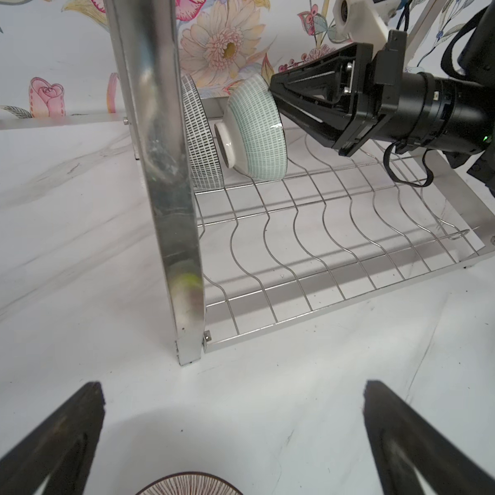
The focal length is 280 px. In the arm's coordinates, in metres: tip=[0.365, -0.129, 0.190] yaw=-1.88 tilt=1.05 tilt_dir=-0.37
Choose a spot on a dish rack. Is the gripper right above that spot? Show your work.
Dish rack: at (278, 251)
Spot straight below the gripper: (207, 421)
Error right in the image ≈ 0.077 m
Error up in the image ≈ 0.165 m
Image right, in the arm's axes = (cos(yaw), sin(yaw)) = (cos(-1.88), sin(-1.88)) = (-0.304, -0.953)
Image up, in the arm's axes = (-sin(yaw), cos(yaw)) = (0.953, -0.304)
Move = error right · image right + error up · image up = 0.077 · (-0.304, -0.953) + 0.165 · (0.953, -0.304) = (0.134, -0.124) m
New position = tip + move = (0.365, -0.129) + (0.134, -0.124) = (0.499, -0.253) m
Distance to move = √(0.134² + (-0.124)²) = 0.183 m
Lined up (within 0.02 m)? 0.183 ≥ 0.02, so no
